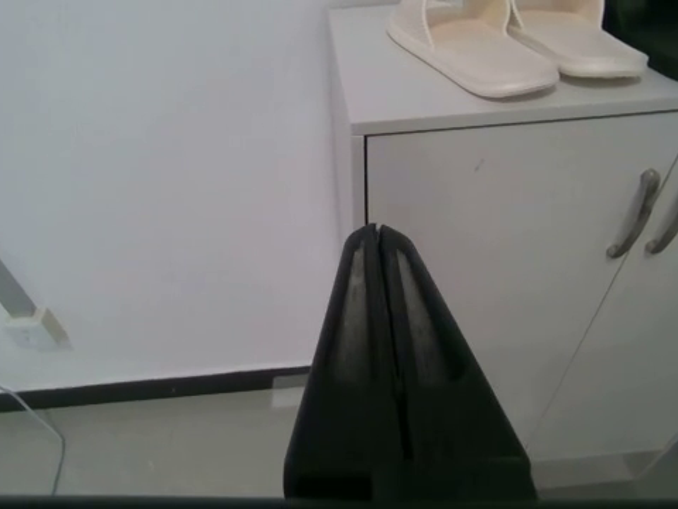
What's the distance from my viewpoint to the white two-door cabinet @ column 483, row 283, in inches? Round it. Roughly 16 in.
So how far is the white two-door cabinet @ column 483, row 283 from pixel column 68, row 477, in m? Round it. That's roughly 0.81 m.
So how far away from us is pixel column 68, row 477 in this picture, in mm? Roughly 802 mm.
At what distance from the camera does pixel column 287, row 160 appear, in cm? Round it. Somewhere near 59 cm.
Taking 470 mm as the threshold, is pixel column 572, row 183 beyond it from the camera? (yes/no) no
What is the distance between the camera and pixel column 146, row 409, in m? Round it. 0.88 m.
